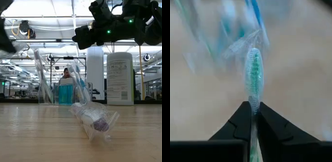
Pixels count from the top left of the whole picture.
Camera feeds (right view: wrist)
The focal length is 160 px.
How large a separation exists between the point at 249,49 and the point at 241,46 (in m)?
0.018

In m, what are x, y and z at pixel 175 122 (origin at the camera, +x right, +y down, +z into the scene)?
(-0.107, 0.059, 0.218)

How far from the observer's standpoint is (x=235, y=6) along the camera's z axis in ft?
1.392

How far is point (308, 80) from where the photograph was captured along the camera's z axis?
13.72 inches

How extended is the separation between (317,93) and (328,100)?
0.087 feet

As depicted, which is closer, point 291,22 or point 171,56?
point 171,56

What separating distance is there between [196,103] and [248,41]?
0.188m

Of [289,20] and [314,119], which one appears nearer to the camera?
[314,119]

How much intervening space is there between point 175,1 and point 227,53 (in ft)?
0.633

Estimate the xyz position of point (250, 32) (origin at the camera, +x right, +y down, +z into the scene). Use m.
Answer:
(-0.001, -0.117, 0.381)

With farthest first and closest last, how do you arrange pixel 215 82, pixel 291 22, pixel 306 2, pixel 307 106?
pixel 306 2 > pixel 291 22 > pixel 307 106 > pixel 215 82

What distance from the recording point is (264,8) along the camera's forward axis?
45.9 cm

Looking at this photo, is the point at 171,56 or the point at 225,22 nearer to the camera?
the point at 171,56

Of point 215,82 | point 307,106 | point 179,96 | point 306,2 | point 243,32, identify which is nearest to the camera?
point 179,96

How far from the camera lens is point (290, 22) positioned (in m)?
0.459

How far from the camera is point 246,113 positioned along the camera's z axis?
0.279 ft

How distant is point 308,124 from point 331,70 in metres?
0.174

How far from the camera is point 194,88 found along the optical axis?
0.255 meters

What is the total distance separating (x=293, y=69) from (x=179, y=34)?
0.823ft

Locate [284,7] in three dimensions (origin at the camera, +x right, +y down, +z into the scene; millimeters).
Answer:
(103, -228, 497)

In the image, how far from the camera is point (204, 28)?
34.1 centimetres

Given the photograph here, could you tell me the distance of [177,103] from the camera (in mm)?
233

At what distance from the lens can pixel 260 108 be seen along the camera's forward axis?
0.311 ft
